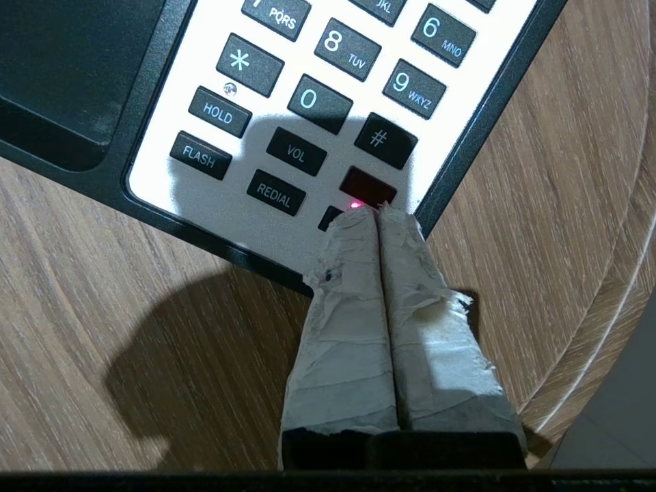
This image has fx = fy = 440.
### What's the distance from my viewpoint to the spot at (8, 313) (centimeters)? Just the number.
14.9

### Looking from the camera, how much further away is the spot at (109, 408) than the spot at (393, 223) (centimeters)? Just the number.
5.1

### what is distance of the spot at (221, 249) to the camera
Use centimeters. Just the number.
12.4

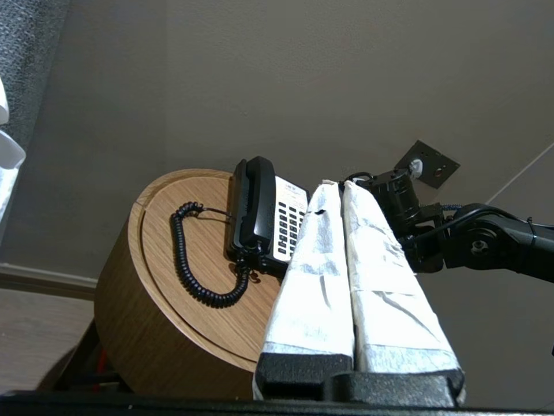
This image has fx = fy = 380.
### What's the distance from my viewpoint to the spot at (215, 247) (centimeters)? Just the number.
57.7

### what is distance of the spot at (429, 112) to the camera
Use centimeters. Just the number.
84.4

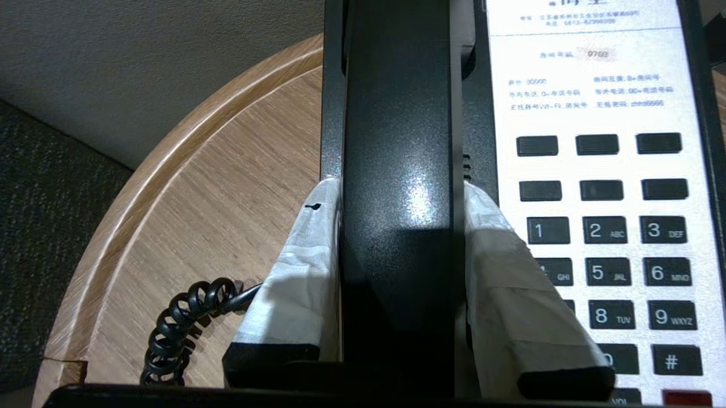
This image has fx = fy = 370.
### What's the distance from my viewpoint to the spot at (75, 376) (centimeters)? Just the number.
18.3

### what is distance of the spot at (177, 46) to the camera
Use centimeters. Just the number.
35.2

